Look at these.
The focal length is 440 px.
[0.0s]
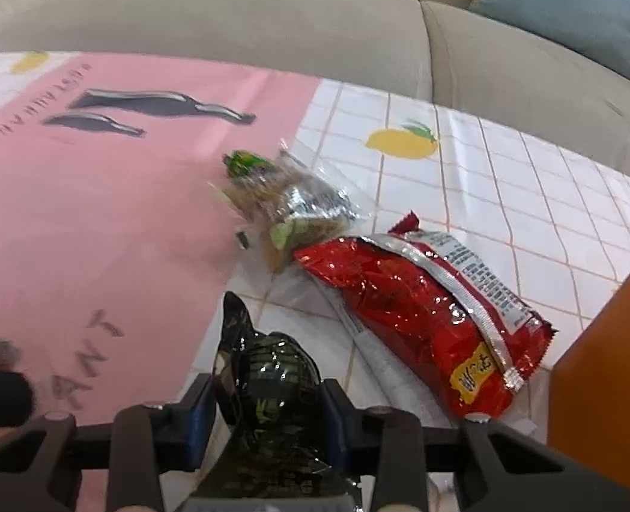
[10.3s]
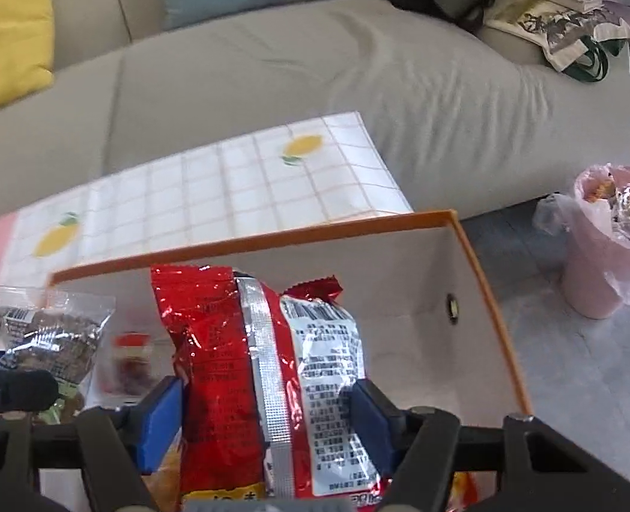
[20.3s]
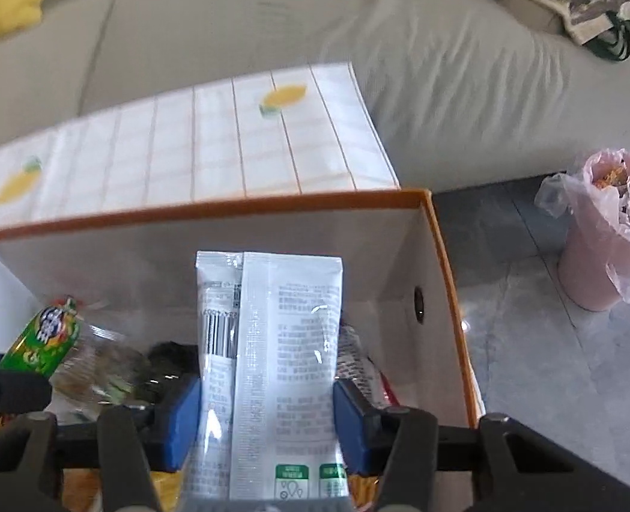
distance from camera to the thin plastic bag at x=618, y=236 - 55.6 cm
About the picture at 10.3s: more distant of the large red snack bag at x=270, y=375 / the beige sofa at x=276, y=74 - the beige sofa
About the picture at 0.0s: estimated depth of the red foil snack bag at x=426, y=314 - 19.1 cm
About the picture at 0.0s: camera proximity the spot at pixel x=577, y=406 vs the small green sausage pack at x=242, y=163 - the spot at pixel x=577, y=406
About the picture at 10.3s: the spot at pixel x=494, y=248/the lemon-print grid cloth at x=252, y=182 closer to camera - the lemon-print grid cloth at x=252, y=182
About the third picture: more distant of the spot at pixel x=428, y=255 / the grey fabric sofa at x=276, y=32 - the grey fabric sofa at x=276, y=32
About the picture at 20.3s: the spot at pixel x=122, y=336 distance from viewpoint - 31.7 cm
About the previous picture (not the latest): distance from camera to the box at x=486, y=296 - 24.4 cm
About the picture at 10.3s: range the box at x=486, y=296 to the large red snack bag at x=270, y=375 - 16.2 cm
